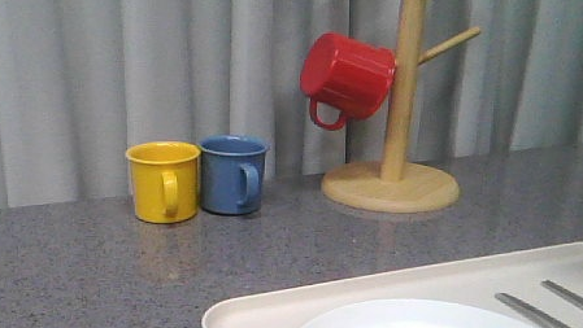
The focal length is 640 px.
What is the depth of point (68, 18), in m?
0.647
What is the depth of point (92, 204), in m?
0.705
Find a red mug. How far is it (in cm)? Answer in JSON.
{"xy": [346, 73], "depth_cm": 61.9}
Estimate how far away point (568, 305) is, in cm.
47.7
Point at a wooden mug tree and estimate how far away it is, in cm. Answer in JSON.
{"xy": [392, 184], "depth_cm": 71.0}
